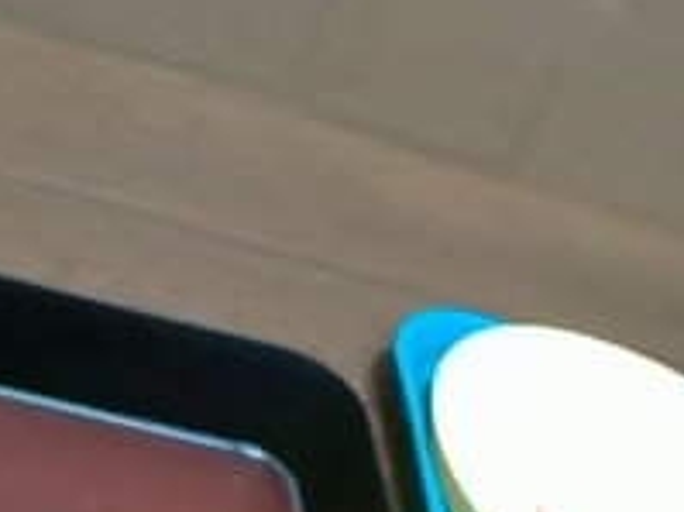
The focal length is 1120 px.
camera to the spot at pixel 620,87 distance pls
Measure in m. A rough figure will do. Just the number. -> 0.67
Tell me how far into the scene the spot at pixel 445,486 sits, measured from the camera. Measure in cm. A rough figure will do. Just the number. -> 38
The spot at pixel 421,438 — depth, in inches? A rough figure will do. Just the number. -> 16
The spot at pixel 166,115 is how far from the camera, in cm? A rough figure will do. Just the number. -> 56
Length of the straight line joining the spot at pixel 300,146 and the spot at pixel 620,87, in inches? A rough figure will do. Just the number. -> 8
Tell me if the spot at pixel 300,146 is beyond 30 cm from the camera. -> yes
